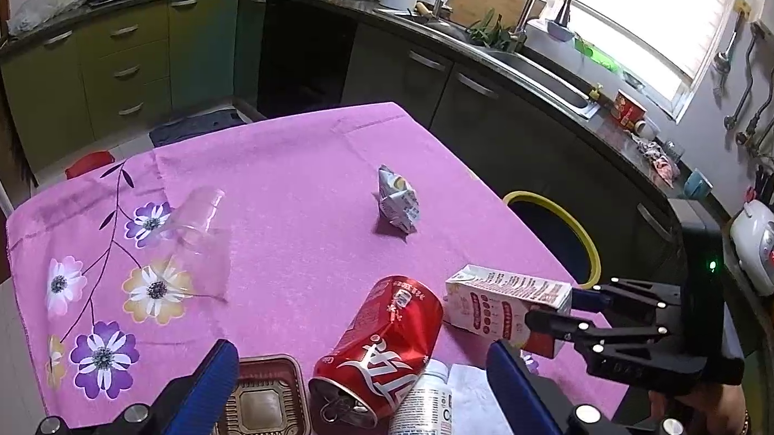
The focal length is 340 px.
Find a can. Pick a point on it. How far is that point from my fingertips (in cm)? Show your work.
Where the fingertips would meet: pixel (360, 342), depth ≈ 13.1 cm
Can: pixel (380, 351), depth ≈ 21.0 cm
Forward = object depth - fingertip depth = 21.0 - 13.1 = 7.9 cm
Right of the fingertips ≈ 1.2 cm
Down from the fingertips ≈ 2.7 cm
Total distance = sqrt(forward^2 + right^2 + down^2) = sqrt(7.9^2 + 1.2^2 + 2.7^2) = 8.4 cm
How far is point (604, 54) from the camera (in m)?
0.89
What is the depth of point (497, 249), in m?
0.41
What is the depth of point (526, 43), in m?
1.08
